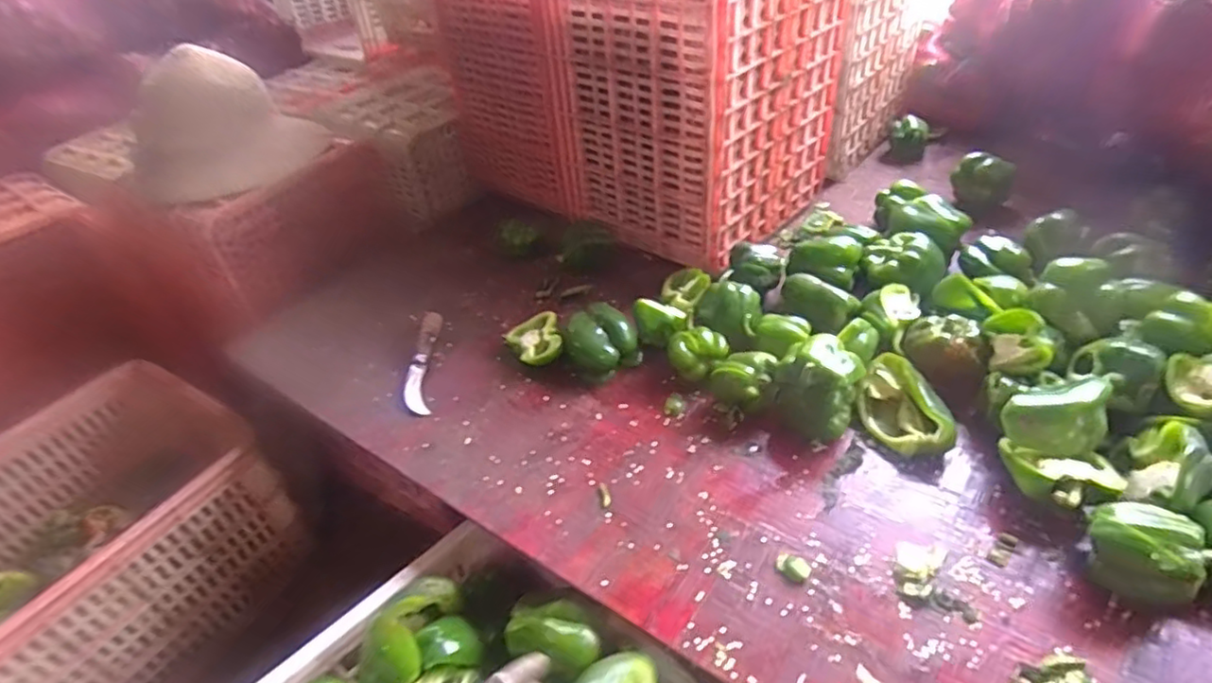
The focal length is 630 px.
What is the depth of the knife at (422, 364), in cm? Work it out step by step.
Opposite edges: (428, 311), (415, 415)
True size across the line of sight ≈ 14.2 cm
Size in pixels = √((428 − 415)² + (415 − 311)²) = 105 px
Depth = focal length × true size / size in pixels = 630 × 14.2 / 105 = 85.2 cm
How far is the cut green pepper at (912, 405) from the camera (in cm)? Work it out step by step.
Opposite edges: (870, 362), (944, 453)
True size across the line of sight ≈ 12.8 cm
Size in pixels = √((944 − 870)² + (453 − 362)²) = 117 px
Depth = focal length × true size / size in pixels = 630 × 12.8 / 117 = 68.9 cm
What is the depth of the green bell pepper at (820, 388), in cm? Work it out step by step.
Opposite edges: (821, 333), (822, 444)
True size across the line of sight ≈ 12.4 cm
Size in pixels = √((822 − 821)² + (444 − 333)²) = 111 px
Depth = focal length × true size / size in pixels = 630 × 12.4 / 111 = 70.4 cm
